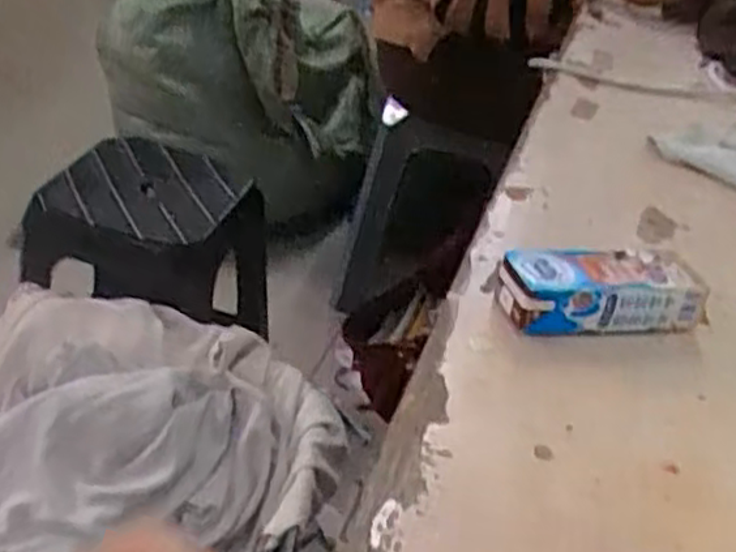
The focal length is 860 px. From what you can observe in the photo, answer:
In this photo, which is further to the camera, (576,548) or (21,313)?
(21,313)

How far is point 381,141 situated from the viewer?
66.34 inches

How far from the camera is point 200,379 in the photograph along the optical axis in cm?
105.0

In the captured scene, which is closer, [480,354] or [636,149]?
[480,354]

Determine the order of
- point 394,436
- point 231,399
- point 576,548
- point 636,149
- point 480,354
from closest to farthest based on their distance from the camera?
point 576,548, point 394,436, point 480,354, point 636,149, point 231,399

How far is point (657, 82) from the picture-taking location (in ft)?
3.190

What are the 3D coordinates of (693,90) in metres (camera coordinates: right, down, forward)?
(0.356, -0.203, 0.967)

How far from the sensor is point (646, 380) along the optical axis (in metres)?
0.575

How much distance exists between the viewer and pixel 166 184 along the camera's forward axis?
124.4 centimetres

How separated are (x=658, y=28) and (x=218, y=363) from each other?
2.298 ft

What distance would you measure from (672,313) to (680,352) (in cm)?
2.7

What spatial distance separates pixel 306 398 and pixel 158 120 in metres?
0.945

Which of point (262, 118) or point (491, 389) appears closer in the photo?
point (491, 389)

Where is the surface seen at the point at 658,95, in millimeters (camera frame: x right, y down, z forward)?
(314, -195, 956)

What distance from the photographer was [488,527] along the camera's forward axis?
0.461 m

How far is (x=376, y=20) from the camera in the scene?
4.995 feet

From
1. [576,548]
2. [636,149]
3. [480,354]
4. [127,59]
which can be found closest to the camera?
[576,548]

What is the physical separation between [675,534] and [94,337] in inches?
30.77

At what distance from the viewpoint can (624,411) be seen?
0.547 metres

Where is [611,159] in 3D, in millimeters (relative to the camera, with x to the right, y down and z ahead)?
(225, -108, 816)

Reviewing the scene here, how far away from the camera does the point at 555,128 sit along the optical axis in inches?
33.42

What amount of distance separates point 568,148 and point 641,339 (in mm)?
270

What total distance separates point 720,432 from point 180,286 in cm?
80.3
